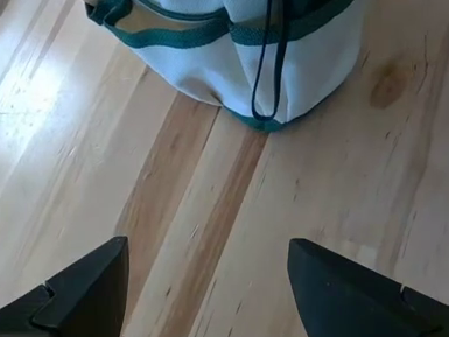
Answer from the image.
Question: How far must the end effector move forward until its tips are level with the bag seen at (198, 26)? [cm] No need to be exact. Say it as you would aloud.
Answer: twelve centimetres

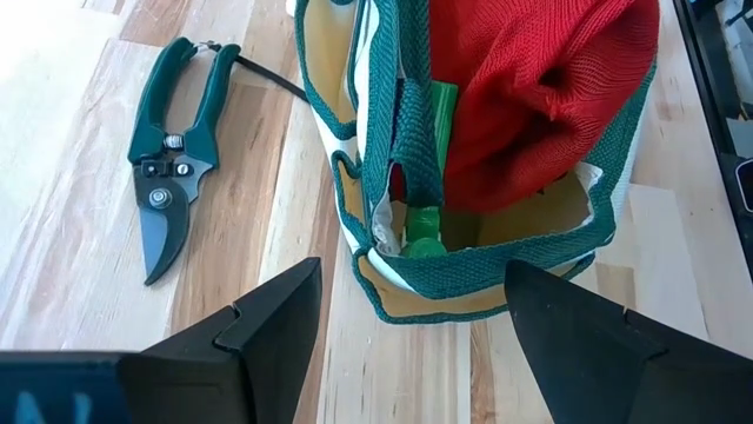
Question: How far must the end effector move forward until its tips are level with the bag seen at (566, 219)? [cm] No need to be exact. Say it as you would aloud.
Answer: three centimetres

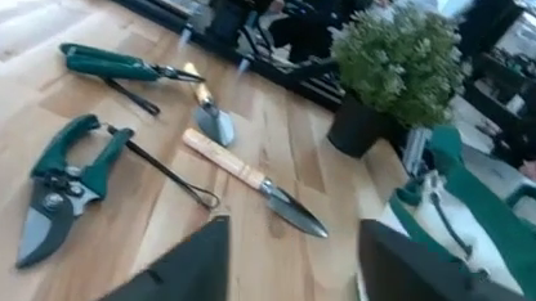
Question: How far must the end effector move forward until its tips are level with the bag seen at (503, 229)? [cm] No need to be exact. Say it as you would aloud.
Answer: eleven centimetres

